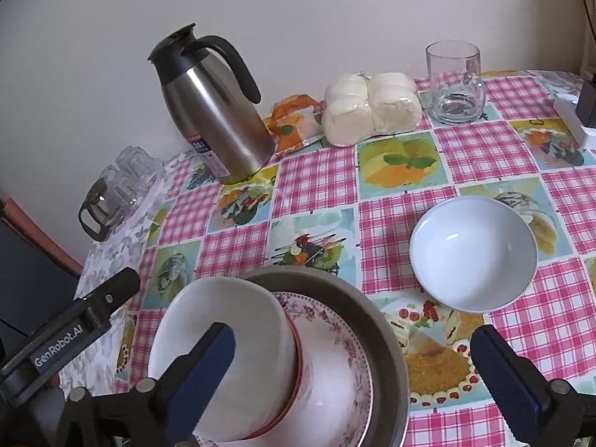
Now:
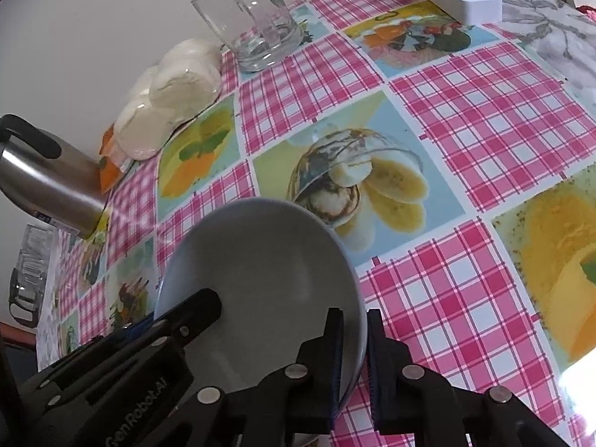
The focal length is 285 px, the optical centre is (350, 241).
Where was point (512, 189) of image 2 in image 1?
[593, 248]
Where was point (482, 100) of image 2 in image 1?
[586, 200]
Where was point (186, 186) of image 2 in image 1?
[395, 183]
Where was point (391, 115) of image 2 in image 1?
[542, 194]
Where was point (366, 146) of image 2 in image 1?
[530, 206]
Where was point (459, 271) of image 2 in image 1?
[568, 278]
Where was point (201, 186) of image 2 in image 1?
[413, 189]
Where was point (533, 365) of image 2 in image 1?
[595, 330]
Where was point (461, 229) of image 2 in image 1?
[571, 260]
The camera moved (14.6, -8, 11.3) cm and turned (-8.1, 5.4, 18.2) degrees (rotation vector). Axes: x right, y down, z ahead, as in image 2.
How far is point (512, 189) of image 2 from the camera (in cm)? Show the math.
Match in image 1: (593, 248)
Lens distortion: too large to triangulate
Depth ≈ 14.0 cm
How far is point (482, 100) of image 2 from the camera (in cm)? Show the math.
Match in image 1: (586, 200)
Lens distortion: too large to triangulate
Depth ≈ 16.3 cm
